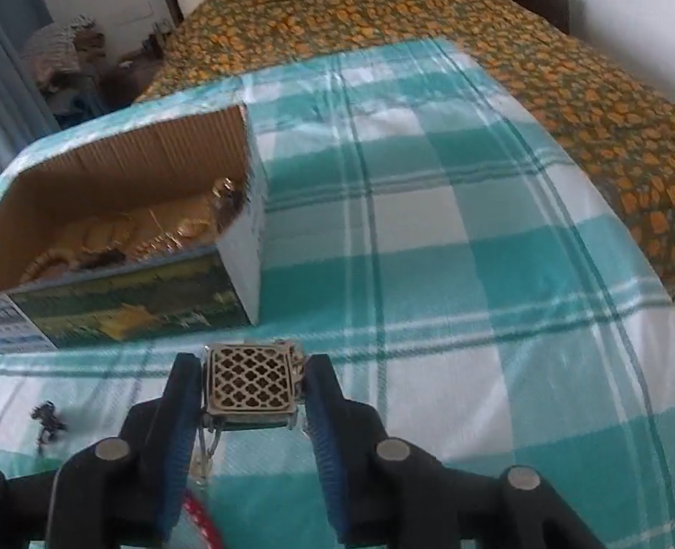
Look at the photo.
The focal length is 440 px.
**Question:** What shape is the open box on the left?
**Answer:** It is rectangular with an open top.

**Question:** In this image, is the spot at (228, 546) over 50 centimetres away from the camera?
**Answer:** Nope.

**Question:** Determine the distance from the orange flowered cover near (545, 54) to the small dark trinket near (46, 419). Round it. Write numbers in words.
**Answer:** One hundred fifty-eight centimetres.

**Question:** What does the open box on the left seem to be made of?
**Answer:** Cardboard

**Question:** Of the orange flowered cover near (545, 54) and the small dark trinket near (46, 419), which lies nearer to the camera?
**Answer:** The small dark trinket.

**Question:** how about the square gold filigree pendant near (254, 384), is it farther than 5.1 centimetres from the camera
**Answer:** Yep.

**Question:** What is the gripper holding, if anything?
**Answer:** It is holding a squarish metallic piece with a lattice pattern between its fingers.

